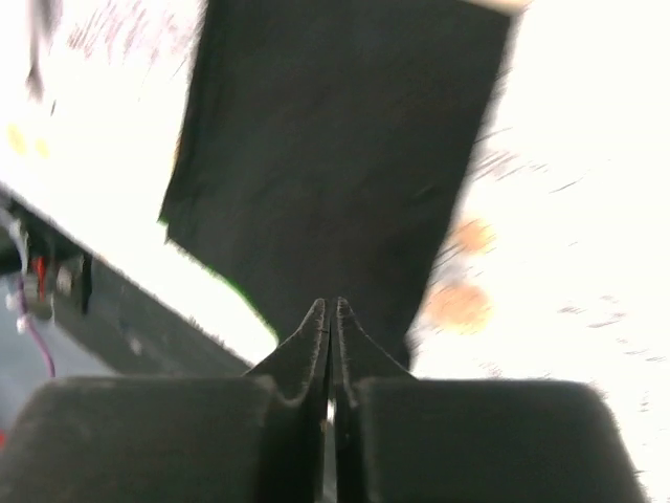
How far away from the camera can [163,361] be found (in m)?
0.34

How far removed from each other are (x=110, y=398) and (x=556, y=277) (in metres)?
0.18

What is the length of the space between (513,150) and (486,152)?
1.1 centimetres

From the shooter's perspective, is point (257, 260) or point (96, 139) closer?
point (257, 260)

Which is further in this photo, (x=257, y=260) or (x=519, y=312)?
(x=257, y=260)

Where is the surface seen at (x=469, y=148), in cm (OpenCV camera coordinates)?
(5.8, -4.6, 17.6)

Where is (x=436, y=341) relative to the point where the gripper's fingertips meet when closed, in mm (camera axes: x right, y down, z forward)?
(54, 25, 64)

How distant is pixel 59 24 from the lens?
0.941 ft

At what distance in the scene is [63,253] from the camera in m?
0.37

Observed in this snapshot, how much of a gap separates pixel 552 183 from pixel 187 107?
0.20m

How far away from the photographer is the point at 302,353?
9.3cm

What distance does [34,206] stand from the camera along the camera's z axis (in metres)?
0.38

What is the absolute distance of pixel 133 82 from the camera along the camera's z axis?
0.27 meters

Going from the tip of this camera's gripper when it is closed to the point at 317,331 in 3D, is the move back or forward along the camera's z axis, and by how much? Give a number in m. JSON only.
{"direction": "back", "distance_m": 0.041}

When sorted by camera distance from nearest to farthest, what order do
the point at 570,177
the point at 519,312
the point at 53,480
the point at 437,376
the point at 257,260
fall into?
the point at 53,480, the point at 570,177, the point at 519,312, the point at 437,376, the point at 257,260

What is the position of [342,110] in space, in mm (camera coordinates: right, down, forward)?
(4, -68, 192)

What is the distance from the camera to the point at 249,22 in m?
0.21

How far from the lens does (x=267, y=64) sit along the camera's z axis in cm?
21.4

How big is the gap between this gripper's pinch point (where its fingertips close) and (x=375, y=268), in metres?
0.07

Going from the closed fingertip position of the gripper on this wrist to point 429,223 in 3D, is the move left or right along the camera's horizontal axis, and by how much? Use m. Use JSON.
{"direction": "right", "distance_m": 0.045}

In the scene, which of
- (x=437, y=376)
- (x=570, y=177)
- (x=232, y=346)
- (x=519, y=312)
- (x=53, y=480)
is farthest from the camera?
(x=232, y=346)

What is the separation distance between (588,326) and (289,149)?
16.3 cm

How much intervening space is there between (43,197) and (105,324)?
12.6cm

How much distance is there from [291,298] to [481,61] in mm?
157

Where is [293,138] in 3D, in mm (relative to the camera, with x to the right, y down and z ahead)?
(-21, -60, 210)

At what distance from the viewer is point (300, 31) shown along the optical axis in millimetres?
200

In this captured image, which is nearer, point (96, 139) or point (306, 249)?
point (306, 249)
